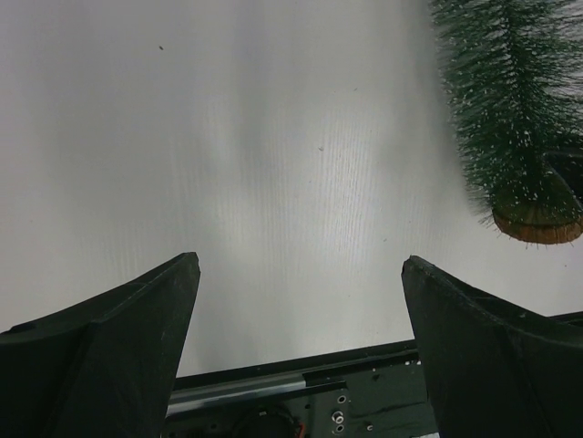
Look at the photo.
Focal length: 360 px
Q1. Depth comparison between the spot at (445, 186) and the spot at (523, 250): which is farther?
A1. The spot at (523, 250).

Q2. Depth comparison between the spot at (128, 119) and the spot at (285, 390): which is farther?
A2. The spot at (285, 390).

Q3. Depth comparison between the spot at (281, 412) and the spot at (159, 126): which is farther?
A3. The spot at (281, 412).

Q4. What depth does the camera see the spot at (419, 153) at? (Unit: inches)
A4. 13.9 inches.

